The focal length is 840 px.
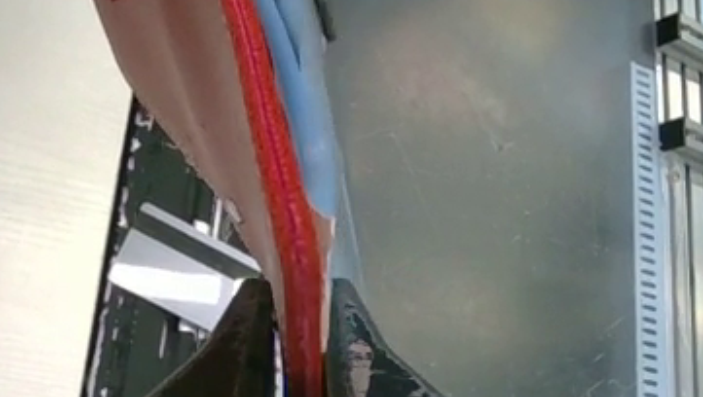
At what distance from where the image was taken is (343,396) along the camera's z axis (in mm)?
97

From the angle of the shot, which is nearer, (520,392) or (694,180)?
(520,392)

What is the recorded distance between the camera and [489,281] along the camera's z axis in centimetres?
65.5

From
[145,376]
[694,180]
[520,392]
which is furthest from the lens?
[694,180]

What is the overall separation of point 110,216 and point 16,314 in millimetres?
79

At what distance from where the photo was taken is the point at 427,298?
0.61 m

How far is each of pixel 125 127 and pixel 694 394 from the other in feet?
1.82

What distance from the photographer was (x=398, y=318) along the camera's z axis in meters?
0.60

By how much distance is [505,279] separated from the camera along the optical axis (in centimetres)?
66.4

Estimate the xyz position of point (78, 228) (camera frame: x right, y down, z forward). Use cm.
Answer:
(-15.9, 1.8, 48.2)

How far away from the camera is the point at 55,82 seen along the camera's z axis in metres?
0.49

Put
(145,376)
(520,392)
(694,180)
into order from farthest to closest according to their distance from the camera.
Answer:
1. (694,180)
2. (520,392)
3. (145,376)

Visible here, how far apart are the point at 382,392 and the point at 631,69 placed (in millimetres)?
783

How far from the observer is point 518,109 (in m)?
0.72

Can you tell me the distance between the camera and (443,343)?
0.61 metres

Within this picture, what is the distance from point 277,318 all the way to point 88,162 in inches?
15.81

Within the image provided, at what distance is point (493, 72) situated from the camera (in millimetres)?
708

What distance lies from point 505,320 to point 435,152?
0.14 meters

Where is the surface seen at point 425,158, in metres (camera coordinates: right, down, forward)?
(0.055, -0.030, 0.645)

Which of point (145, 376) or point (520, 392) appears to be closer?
point (145, 376)

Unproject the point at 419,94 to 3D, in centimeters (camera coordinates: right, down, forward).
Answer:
(5.2, -8.1, 65.6)

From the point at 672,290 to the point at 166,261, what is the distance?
490 mm
